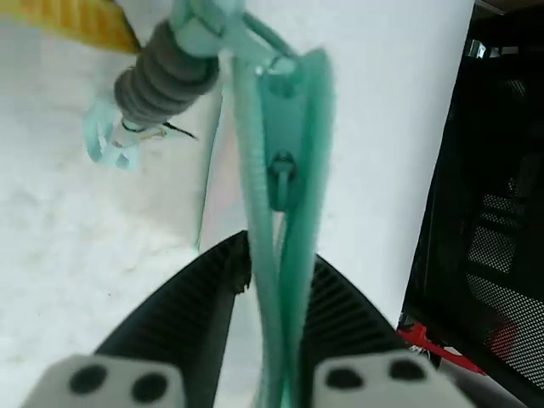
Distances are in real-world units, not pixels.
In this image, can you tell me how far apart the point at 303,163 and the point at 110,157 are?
0.162 metres

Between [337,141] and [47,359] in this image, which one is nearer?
[47,359]

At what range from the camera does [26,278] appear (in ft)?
0.719

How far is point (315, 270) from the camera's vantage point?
0.118 metres

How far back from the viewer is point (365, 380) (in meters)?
0.077

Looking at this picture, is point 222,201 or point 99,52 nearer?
point 99,52

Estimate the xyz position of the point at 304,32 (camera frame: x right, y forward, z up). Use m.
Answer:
(0.018, 0.288, 0.129)

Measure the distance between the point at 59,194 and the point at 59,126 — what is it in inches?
1.50

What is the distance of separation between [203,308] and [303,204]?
1.56 inches

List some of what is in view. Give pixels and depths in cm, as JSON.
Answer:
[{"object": "pouch", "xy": [289, 120], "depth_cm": 10.6}]

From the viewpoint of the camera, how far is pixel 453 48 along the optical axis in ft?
1.300

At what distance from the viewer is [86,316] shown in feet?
0.803

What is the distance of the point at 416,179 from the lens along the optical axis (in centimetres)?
41.8

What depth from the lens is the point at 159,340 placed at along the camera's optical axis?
0.292ft

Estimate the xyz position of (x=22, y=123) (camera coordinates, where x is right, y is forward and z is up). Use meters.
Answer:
(-0.134, 0.199, 0.042)

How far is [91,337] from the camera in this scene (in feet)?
0.821

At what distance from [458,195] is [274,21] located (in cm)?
40.5
